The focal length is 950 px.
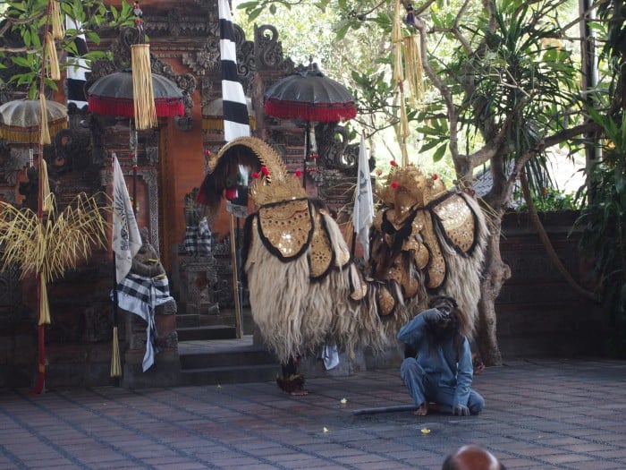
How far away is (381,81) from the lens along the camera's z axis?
12.0 metres

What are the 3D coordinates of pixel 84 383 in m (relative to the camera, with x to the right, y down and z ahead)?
(-2.23, 1.45, 9.33)

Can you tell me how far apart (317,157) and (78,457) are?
511 centimetres

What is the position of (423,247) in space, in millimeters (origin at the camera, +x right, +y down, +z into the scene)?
(979, 111, 8453)

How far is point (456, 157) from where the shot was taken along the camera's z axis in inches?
398

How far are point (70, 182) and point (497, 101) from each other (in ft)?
14.9

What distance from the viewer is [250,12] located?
10.6 m

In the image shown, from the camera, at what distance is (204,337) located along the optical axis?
11.4 m

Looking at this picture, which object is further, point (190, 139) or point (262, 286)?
point (190, 139)

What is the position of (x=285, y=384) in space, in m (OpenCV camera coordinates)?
(-0.24, 1.32, 8.42)

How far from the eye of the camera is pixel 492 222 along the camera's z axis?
31.1 ft

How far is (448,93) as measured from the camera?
10000 mm

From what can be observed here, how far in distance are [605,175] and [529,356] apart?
2182 mm

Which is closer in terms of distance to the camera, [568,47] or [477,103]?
[477,103]

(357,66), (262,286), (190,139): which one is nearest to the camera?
(262,286)

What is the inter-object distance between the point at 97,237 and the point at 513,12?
490 cm

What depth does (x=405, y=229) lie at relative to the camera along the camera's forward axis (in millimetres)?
8539

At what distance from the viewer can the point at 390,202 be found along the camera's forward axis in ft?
29.2

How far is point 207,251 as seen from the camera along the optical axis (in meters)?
12.3

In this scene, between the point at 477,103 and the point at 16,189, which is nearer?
the point at 477,103

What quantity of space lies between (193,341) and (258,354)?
171 centimetres

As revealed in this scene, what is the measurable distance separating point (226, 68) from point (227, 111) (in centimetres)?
51

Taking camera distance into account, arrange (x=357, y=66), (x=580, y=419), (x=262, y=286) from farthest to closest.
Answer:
(x=357, y=66), (x=262, y=286), (x=580, y=419)
